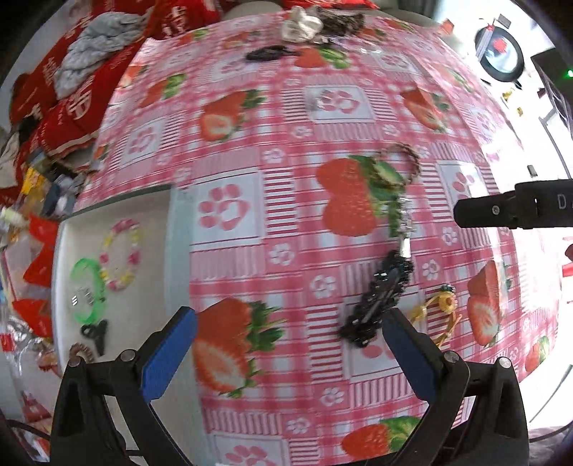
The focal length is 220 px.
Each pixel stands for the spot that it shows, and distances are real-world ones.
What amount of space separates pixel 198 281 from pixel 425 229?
20.6cm

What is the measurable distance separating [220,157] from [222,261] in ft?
0.35

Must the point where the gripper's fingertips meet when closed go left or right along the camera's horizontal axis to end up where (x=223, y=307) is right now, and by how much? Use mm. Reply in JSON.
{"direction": "left", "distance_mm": 53}

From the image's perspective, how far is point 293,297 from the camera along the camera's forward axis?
0.17 metres

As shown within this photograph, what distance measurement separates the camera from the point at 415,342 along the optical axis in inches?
2.86

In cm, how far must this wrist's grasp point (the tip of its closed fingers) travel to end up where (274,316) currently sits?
4.3

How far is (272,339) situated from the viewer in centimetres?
16.2

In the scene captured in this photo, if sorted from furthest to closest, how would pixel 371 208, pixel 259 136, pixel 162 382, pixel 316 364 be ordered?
pixel 259 136 > pixel 371 208 > pixel 316 364 > pixel 162 382

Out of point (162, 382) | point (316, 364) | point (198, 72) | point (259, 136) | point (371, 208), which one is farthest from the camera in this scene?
point (198, 72)

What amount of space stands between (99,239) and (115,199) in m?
0.07

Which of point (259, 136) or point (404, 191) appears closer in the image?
point (404, 191)

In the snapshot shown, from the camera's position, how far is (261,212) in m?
0.19

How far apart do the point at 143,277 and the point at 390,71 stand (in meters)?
0.41

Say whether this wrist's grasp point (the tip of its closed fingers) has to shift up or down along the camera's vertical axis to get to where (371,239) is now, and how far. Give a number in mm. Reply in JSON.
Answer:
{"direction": "up", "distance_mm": 39}

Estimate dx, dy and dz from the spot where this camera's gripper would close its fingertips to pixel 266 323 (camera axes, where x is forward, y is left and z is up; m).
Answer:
(0.035, 0.018, -0.027)

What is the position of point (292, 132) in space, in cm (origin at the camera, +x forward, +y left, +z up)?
(20.5, -0.4, 11.5)

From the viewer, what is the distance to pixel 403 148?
19.3 cm

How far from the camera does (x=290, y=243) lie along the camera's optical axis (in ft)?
0.59

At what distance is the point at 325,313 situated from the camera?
0.16m

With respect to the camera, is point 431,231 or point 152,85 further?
point 152,85

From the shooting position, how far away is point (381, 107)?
20.9 centimetres

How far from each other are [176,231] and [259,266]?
7.4 cm

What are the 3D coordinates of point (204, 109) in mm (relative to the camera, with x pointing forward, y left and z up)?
(226, 107, 170)

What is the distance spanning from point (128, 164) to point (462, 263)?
39.9cm

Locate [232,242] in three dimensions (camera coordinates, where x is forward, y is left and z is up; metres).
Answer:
(0.182, 0.048, 0.002)

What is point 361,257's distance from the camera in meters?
0.17
